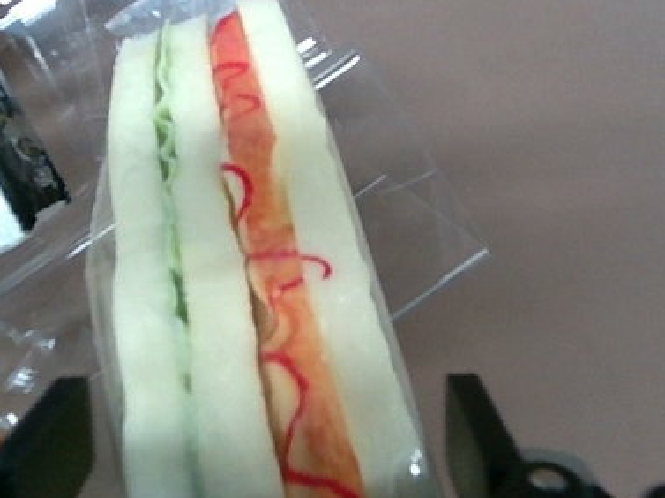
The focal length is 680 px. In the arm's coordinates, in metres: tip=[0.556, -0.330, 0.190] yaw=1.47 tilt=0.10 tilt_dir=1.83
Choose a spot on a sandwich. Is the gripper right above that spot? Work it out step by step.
Sandwich: at (256, 313)
Going straight down, the gripper lands at: (273, 388)
Offset right in the image: about -0.003 m
Offset up in the image: about 0.025 m
Image right, in the arm's axes = (cos(yaw), sin(yaw)) = (cos(1.47), sin(1.47)) = (0.101, 0.995)
Image up, in the arm's axes = (-sin(yaw), cos(yaw)) = (-0.995, 0.101)
Move = offset right * image right + offset up * image up = -0.003 * (0.101, 0.995) + 0.025 * (-0.995, 0.101) = (-0.025, 0.000) m
Target = tip + move = (0.556, -0.330) + (-0.025, 0.000) = (0.531, -0.330) m
Distance to move = sqrt((-0.025)^2 + 0.000^2) = 0.025 m
Lined up (within 0.02 m)? 0.025 >= 0.02, so no
